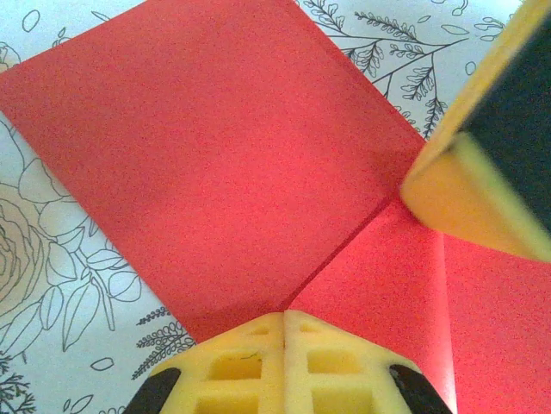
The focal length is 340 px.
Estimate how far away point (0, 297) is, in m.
0.089
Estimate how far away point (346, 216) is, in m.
0.107
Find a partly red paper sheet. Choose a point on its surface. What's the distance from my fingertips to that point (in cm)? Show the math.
Where the fingertips would meet: pixel (284, 330), depth ≈ 9.4 cm
Partly red paper sheet: pixel (228, 148), depth ≈ 10.7 cm
Ahead = object depth − fingertip depth = 10.7 − 9.4 = 1.3 cm
Right of the fingertips ≈ -1.8 cm
Down from the fingertips ≈ -5.3 cm
Distance = √(ahead² + right² + down²) = √(1.3² + (-1.8)² + (-5.3)²) = 5.7 cm
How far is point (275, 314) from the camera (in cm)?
8.8
